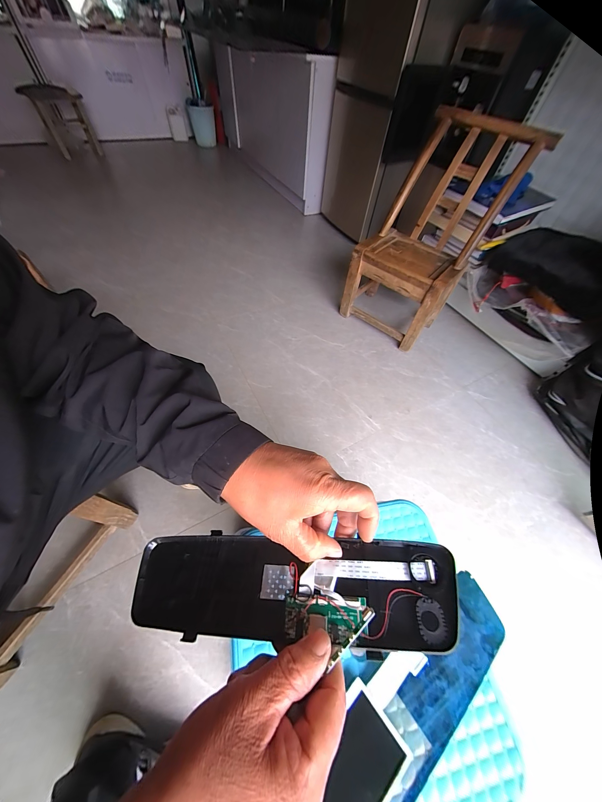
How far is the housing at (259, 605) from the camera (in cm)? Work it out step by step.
Opposite edges: (136, 585), (457, 601)
True span ≈ 28.7 cm
Span in the image = sqrt((457 - 136)^2 + (601 - 585)^2) = 321 px
Focal length ≈ 250 px
Distance from the camera = focal length * true span / span in the image = 250 * 28.7 / 321 = 22.4 cm
